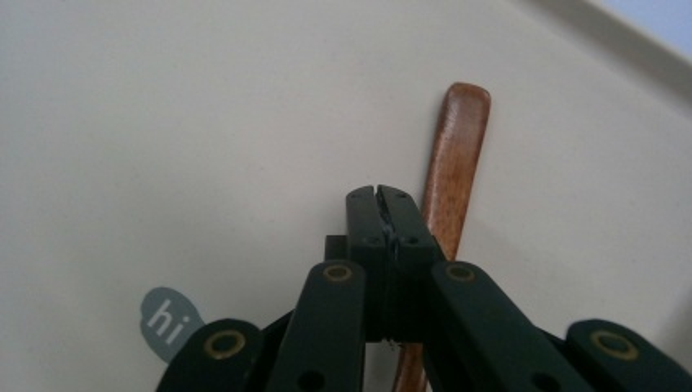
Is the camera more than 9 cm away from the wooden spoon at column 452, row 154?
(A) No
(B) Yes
B

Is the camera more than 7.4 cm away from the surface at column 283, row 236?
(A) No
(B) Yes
B

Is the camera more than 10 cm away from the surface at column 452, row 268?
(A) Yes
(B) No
B

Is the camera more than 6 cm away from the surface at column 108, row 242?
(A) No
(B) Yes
B

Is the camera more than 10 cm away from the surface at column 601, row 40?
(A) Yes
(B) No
A

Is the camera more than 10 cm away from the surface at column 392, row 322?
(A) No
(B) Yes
A

